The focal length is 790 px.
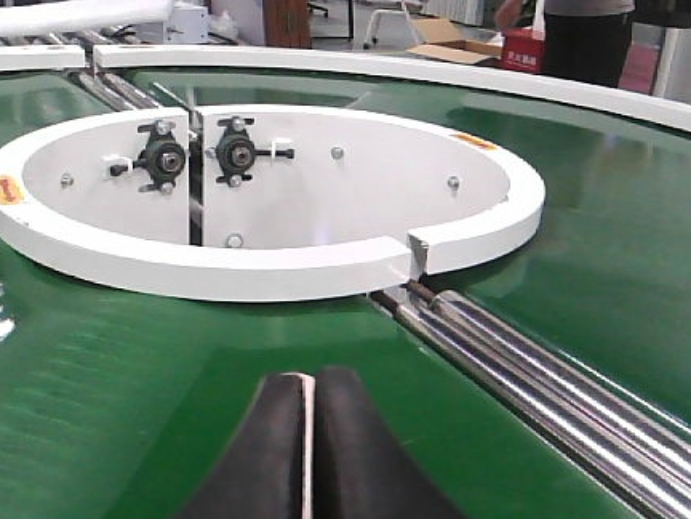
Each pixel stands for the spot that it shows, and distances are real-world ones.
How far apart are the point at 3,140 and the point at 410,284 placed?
2.124 ft

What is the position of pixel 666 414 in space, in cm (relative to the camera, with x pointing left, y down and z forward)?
(-22.9, 11.0, 58.9)

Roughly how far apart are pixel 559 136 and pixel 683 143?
7.90 inches

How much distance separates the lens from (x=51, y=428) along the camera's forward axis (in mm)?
505

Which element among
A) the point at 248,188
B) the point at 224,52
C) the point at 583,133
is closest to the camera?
the point at 248,188

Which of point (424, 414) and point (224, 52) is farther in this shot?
point (224, 52)

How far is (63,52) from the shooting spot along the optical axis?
148.8 cm

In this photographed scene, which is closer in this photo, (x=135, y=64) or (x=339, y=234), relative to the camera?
(x=339, y=234)

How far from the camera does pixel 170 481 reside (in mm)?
471

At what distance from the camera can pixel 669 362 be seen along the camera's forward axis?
0.658 m

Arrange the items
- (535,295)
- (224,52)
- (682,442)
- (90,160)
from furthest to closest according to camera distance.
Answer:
(224,52)
(90,160)
(535,295)
(682,442)

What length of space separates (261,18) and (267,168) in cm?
104.7

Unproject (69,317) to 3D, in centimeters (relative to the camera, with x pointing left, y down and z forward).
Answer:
(22.3, 4.7, 63.2)

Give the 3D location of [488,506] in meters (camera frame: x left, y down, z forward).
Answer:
(-0.083, 0.145, 0.477)

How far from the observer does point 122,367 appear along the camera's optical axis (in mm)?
576

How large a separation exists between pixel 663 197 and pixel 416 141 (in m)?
0.331

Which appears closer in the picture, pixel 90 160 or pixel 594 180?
pixel 90 160

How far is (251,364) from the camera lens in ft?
1.946

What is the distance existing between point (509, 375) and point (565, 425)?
0.213 feet

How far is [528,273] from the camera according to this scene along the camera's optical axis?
79.9cm

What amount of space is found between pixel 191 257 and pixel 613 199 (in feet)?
1.974

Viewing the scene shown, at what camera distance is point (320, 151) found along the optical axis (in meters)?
1.191

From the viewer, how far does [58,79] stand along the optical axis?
4.686 ft
